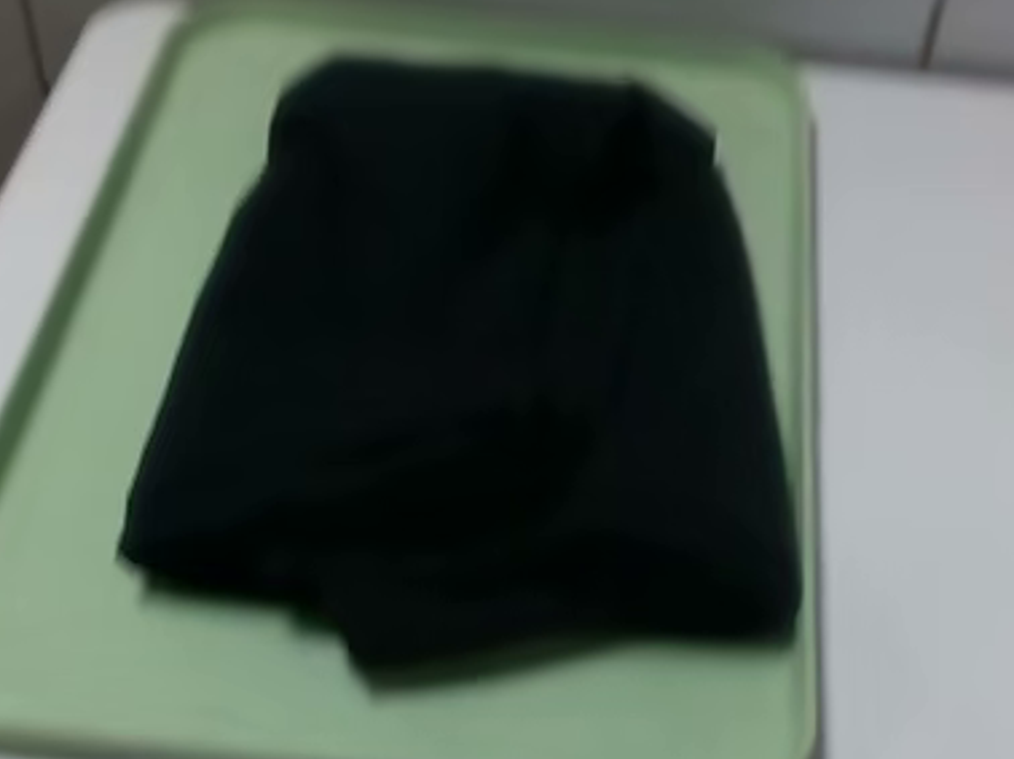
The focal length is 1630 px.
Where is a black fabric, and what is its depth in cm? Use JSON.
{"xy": [468, 417], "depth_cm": 45.8}
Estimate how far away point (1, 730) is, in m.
0.456
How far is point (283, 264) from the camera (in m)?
0.528
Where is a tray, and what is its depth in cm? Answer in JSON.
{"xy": [38, 647], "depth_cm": 48.1}
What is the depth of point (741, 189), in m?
0.628
